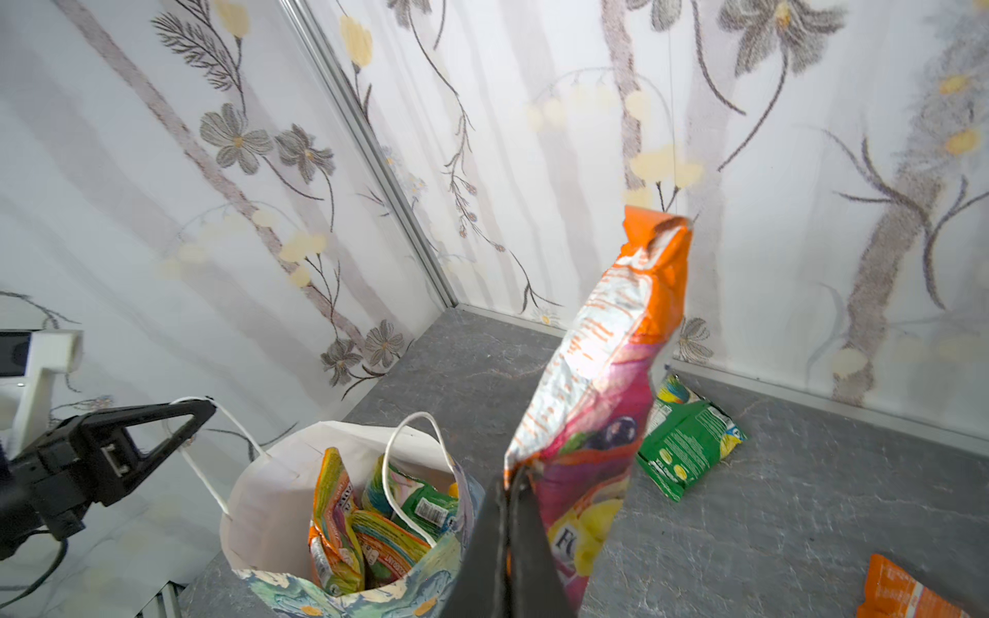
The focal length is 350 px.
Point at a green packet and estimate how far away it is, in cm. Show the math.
Pixel: (692, 434)
Endpoints: (642, 467), (712, 403)
Span in the image = sqrt((712 - 642)^2 + (467 - 403)^2) = 95 px
True span: about 13.4 cm
Depth = focal length * true span / span in the image = 350 * 13.4 / 95 = 49.4 cm
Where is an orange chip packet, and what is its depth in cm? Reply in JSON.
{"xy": [898, 597], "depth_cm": 31.3}
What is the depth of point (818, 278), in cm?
42.3
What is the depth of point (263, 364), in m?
0.675
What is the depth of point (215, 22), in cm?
54.8
